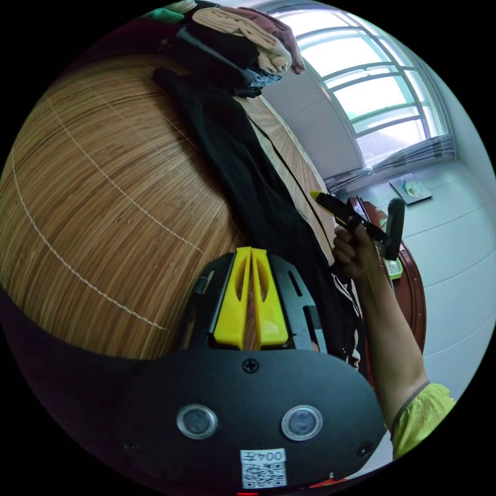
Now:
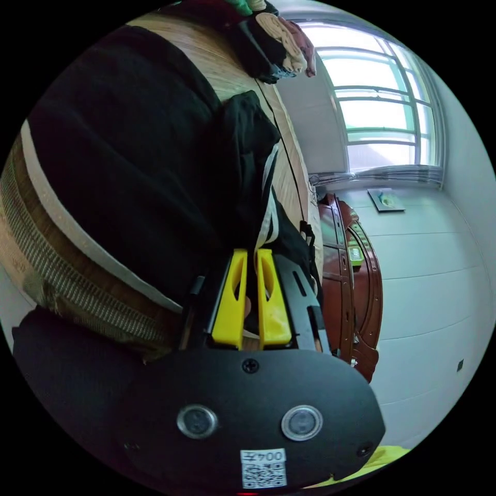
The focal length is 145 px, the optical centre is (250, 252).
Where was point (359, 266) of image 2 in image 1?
[399, 279]
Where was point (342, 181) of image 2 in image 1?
[361, 178]
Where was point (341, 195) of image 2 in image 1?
[363, 195]
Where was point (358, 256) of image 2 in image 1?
[397, 268]
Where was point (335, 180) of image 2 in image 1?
[353, 180]
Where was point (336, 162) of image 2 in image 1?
[349, 160]
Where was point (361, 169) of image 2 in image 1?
[377, 160]
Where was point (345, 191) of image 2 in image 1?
[366, 189]
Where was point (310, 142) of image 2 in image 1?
[317, 146]
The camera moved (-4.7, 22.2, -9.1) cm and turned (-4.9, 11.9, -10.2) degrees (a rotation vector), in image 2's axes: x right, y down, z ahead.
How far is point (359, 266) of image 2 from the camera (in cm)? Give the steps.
Same point in image 1: (399, 279)
Lens distortion: too large to triangulate
Estimated depth ≈ 123.2 cm
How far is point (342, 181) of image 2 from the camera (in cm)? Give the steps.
Same point in image 1: (361, 178)
Lens distortion: too large to triangulate
Estimated depth ≈ 202.7 cm
